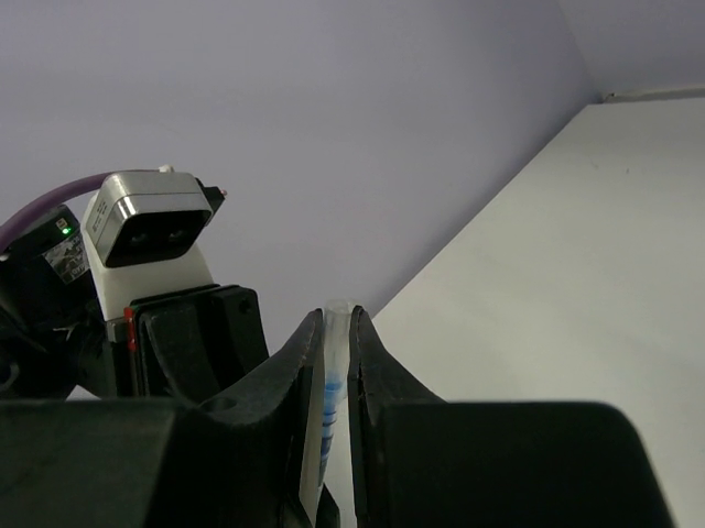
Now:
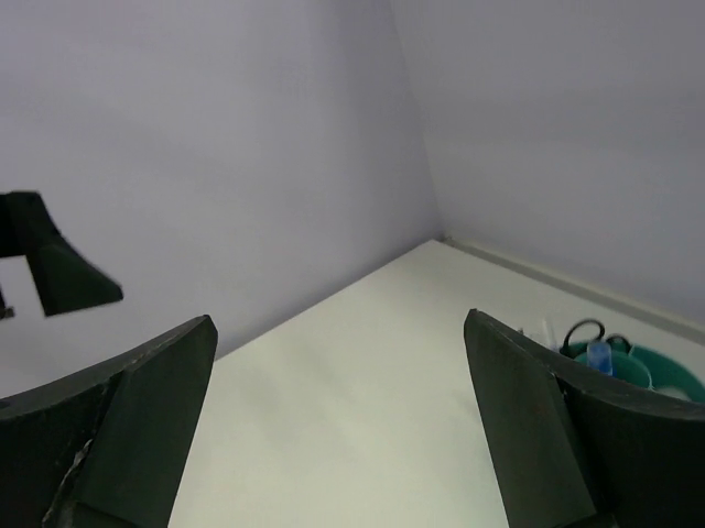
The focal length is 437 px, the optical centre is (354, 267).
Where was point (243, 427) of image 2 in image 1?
[433, 379]
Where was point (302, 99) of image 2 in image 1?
out of view
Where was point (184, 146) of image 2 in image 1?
[273, 85]
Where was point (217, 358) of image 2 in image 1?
[375, 313]
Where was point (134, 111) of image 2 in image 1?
[210, 63]
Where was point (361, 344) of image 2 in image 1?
[547, 252]
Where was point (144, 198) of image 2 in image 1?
[251, 158]
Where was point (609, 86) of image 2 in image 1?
out of view
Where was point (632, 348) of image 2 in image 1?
out of view
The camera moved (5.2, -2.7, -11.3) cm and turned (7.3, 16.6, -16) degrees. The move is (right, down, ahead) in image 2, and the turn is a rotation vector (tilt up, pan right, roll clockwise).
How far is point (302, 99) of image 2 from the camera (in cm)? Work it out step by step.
In image 1: out of view, so can't triangulate
Depth ≈ 74.2 cm
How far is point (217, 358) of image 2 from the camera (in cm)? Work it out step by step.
In image 1: (375, 313)
Lens distortion: small
With the camera's turn undone = (375, 313) rotated by (-7.3, -16.6, 16) degrees = (224, 358)
Shift in x = 224 - 217 = 7 px, too small to triangulate
Depth ≈ 79.8 cm
